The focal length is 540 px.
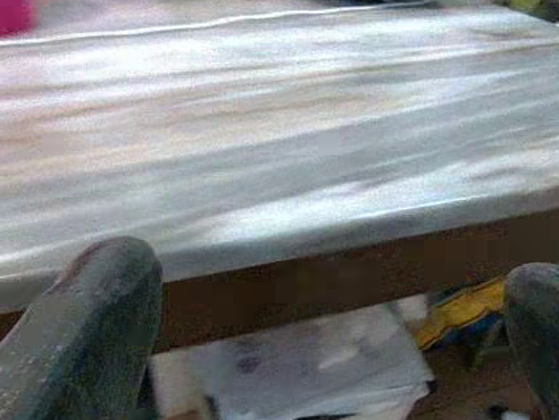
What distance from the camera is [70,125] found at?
0.286 metres

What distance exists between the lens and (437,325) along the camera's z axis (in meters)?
0.868

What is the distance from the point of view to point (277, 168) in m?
0.257

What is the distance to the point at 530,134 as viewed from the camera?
0.313m

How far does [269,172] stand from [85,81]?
15.7 centimetres

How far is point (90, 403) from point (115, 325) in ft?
0.040

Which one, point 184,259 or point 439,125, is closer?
point 184,259

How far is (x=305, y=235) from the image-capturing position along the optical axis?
224 mm

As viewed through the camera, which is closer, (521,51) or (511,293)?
(511,293)

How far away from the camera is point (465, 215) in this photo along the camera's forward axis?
0.253m

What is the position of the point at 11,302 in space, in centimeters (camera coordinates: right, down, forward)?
(-9.6, 3.3, 19.4)

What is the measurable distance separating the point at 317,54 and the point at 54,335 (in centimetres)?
38.1

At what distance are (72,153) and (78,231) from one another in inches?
2.57

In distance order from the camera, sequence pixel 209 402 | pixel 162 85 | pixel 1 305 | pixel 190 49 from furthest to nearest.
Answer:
1. pixel 209 402
2. pixel 190 49
3. pixel 162 85
4. pixel 1 305

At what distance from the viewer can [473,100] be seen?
0.356m

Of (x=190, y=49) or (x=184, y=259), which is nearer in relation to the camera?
(x=184, y=259)

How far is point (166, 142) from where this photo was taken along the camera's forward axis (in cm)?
27.4

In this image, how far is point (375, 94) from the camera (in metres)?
0.351

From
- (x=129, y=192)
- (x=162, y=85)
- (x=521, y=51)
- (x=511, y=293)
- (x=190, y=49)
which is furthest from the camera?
(x=521, y=51)

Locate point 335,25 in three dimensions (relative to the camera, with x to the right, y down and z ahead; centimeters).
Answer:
(5.3, -16.9, 50.5)

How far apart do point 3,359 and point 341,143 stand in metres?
0.236

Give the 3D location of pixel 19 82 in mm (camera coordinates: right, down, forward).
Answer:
(-157, -76, 335)

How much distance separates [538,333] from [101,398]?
6.9cm
